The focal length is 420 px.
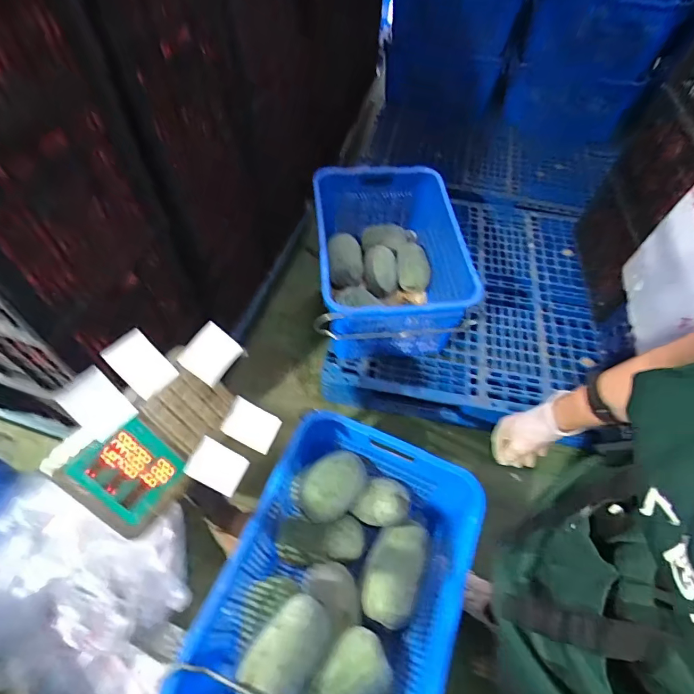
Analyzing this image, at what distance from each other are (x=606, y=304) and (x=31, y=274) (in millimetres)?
1618

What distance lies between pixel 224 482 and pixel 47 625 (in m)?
0.66

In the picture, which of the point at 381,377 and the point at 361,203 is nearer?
the point at 381,377

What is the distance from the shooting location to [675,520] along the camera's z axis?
8.57 inches

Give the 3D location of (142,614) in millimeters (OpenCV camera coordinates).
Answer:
(-472, 617, 958)

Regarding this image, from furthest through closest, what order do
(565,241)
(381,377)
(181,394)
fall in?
(565,241) > (381,377) > (181,394)

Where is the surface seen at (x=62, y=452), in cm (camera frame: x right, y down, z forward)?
(-36.5, 13.5, 53.2)

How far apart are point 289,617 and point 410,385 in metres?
0.70

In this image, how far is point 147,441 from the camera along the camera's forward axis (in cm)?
59.3

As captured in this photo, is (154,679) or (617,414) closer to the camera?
(617,414)

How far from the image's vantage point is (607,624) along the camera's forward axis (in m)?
0.36

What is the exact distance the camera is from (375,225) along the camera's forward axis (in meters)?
1.60

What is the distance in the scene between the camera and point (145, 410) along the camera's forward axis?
1.933ft

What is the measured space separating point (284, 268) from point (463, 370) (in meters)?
0.74

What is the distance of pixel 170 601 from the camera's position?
100.6cm

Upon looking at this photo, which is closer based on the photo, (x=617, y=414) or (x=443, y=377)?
(x=617, y=414)

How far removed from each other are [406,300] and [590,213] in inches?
28.40

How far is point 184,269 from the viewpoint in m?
1.18

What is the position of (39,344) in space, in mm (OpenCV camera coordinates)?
(-490, -4, 662)

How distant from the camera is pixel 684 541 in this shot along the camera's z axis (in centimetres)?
21.0

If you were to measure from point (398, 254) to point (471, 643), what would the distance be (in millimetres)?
1156

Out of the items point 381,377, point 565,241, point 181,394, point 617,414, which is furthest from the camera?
point 565,241

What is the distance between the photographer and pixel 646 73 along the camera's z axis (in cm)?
189.2
